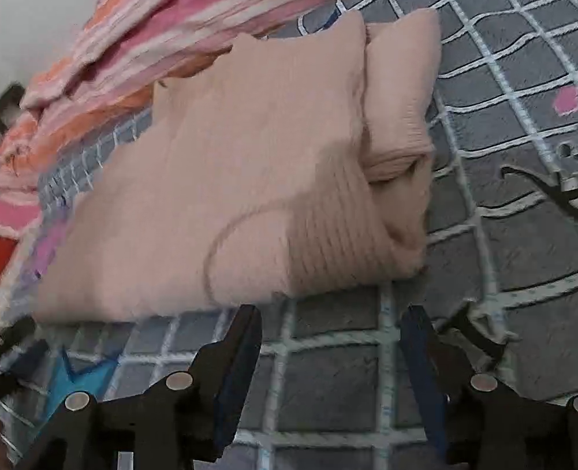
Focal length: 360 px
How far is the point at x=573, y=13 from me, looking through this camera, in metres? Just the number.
0.136

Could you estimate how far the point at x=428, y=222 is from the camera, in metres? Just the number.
0.138

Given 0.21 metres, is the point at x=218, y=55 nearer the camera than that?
No.

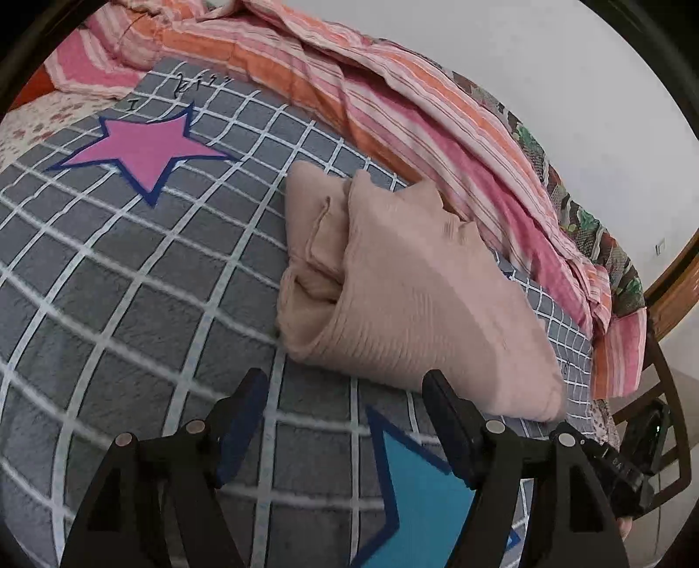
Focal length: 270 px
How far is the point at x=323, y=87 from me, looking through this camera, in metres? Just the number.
0.262

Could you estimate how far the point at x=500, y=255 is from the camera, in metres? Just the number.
0.380

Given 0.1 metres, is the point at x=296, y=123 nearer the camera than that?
No.

